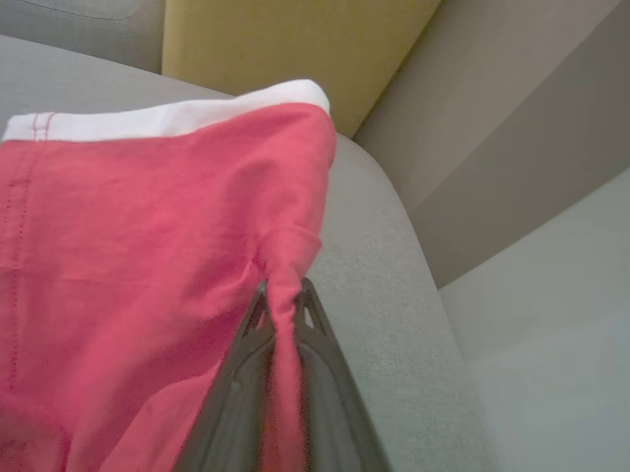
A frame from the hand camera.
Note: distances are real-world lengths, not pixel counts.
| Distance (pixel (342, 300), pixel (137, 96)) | 0.266 m |
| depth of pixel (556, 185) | 0.462 m |
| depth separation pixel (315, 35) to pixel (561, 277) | 0.106 m |
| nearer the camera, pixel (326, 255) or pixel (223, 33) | Pixel (326, 255) |
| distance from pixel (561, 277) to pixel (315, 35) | 0.486 m |
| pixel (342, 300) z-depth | 0.273 m |
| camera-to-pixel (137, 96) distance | 0.295 m |
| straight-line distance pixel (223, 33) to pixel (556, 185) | 0.465 m |
